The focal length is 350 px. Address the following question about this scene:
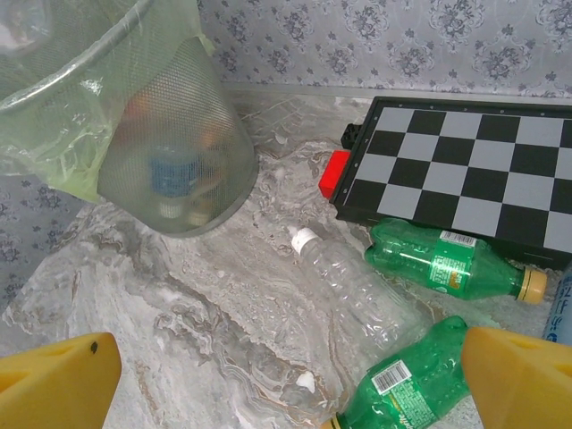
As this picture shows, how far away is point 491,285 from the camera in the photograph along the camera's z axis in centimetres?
31.4

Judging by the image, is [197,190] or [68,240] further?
[68,240]

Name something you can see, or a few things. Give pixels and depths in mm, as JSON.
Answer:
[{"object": "red block", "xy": [334, 172], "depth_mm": 456}, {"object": "white cap", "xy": [304, 239], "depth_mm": 399}, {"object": "black-and-white checkerboard", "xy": [465, 161], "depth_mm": 390}]

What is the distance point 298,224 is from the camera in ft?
1.544

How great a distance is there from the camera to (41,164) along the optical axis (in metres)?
0.334

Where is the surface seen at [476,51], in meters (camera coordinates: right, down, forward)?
(0.249, -0.215, 0.453)

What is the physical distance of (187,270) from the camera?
1.619 feet

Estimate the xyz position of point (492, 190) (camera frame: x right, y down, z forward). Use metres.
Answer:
(0.215, -0.025, 0.362)

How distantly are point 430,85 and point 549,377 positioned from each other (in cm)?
54.2

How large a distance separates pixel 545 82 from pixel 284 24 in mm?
376

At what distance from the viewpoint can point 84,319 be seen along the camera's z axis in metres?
0.510

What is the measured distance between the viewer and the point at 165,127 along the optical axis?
35.9cm

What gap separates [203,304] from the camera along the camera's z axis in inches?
17.97

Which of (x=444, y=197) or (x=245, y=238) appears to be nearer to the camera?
(x=444, y=197)

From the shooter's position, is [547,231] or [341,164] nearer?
[547,231]

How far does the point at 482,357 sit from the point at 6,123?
37.3 centimetres

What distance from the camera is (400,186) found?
40.1 centimetres

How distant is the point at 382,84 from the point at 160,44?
1.216 feet
